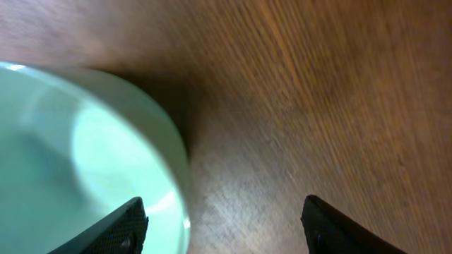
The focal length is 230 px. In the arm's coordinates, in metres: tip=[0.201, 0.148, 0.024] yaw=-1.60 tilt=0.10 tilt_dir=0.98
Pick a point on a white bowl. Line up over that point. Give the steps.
White bowl: pixel (93, 152)
Where the gripper would land: (230, 163)
Error right in the picture: about -0.078 m
Error up in the picture: about 0.003 m
Picture right, in the arm's axes = (cos(yaw), sin(yaw)) = (cos(-1.60), sin(-1.60)) = (-0.029, -1.000)
Picture up, in the arm's axes = (-sin(yaw), cos(yaw)) = (1.000, -0.029)
Move = error right * picture right + error up * picture up = -0.078 * (-0.029, -1.000) + 0.003 * (1.000, -0.029) = (0.005, 0.078) m
Goal = tip + move = (0.201, 0.148) + (0.005, 0.078) = (0.206, 0.226) m
Length of the move = sqrt(0.005^2 + 0.078^2) = 0.078 m
Lined up before the move (within 0.02 m)? 0.078 >= 0.02, so no
